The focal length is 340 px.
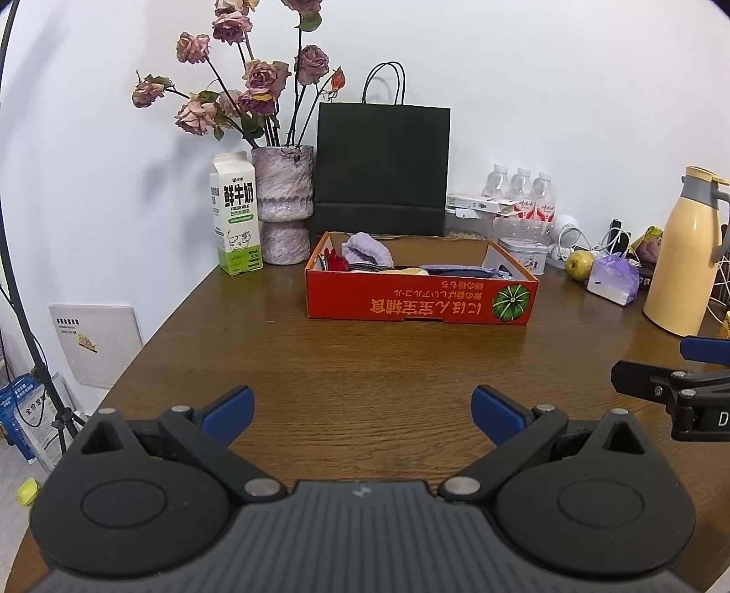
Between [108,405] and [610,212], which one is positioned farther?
[610,212]

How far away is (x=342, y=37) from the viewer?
57.0 cm

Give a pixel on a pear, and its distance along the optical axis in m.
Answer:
(580,265), 0.619 m

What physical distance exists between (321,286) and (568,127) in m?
0.73

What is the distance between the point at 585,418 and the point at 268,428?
0.31 meters

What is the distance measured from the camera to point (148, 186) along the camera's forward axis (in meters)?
0.69

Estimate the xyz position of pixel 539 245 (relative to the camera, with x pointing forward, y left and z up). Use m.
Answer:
(0.663, -0.384, 0.126)

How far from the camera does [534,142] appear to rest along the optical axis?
673mm

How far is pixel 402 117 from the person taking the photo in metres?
0.56

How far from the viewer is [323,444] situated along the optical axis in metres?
0.27

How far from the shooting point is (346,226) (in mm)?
646

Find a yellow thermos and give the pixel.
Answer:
(687, 251)

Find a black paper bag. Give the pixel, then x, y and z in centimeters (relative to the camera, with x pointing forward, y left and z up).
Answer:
[382, 169], at (60.3, -3.7, 25.1)

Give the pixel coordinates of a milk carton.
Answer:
(236,215)

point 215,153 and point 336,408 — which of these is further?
point 215,153

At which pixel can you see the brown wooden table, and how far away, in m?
[365, 365], 0.374 m

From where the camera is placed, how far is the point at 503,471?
63 mm

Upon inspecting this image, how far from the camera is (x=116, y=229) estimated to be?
723 mm

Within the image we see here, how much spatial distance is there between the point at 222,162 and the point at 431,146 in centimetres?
38.7

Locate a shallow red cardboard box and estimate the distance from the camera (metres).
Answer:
(420,304), 0.451 metres

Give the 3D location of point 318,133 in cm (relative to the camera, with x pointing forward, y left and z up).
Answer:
(57.4, 8.2, 31.6)

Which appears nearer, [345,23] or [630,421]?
[630,421]

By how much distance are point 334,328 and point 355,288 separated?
0.192 ft
